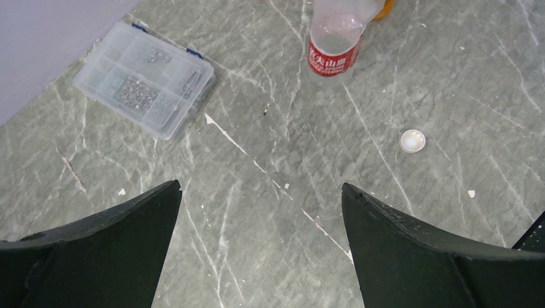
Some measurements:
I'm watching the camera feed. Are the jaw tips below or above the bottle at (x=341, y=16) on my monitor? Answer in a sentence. The jaw tips appear below the bottle at (x=341, y=16) in the camera image.
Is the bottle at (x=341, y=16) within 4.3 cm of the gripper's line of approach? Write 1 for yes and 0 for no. 0
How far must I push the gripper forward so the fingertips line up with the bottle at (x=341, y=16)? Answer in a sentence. Ignoring sideways offset, the bottle at (x=341, y=16) is ahead of the fingertips along the approach axis by 21.2 cm.
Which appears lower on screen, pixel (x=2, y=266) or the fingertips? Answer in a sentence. Pixel (x=2, y=266) is lower in the photo.
